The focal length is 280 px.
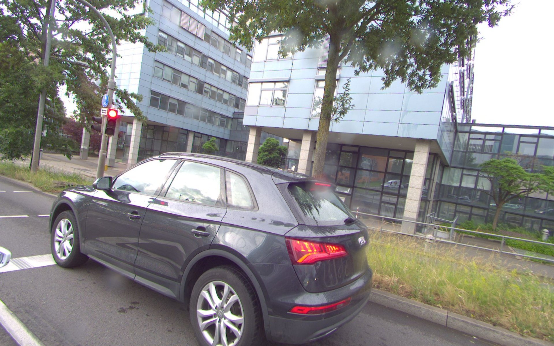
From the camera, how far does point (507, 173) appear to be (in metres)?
17.4

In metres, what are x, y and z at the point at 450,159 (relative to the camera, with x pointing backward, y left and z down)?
(-28.15, -17.04, -2.08)

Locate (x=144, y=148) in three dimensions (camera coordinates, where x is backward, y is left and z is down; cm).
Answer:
(-4130, 1931, -448)

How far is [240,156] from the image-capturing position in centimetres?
4325

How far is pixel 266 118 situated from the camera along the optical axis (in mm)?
21709

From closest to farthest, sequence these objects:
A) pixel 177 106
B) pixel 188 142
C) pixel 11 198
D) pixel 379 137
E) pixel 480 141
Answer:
pixel 11 198 → pixel 379 137 → pixel 480 141 → pixel 177 106 → pixel 188 142

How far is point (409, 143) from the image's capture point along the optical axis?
59.7 feet

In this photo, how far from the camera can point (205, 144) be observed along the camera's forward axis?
1453 inches

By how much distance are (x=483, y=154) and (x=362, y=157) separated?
1245 centimetres

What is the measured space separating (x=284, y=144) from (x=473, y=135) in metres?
21.4

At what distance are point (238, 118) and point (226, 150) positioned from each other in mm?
5290

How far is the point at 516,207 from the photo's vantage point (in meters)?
25.2

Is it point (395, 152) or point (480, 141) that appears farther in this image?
point (480, 141)

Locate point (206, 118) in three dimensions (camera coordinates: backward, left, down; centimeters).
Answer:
(-4011, 1008, -850)

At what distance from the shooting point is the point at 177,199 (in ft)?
10.5

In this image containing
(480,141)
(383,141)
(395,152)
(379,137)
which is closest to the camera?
(379,137)

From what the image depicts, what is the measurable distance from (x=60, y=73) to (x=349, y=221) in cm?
1416

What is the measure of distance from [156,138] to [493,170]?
38129mm

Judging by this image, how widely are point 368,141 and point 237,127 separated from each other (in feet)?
89.2

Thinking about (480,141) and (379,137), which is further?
(480,141)

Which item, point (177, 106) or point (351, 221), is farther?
point (177, 106)

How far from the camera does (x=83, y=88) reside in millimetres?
12803

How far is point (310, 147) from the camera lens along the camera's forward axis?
20140 mm
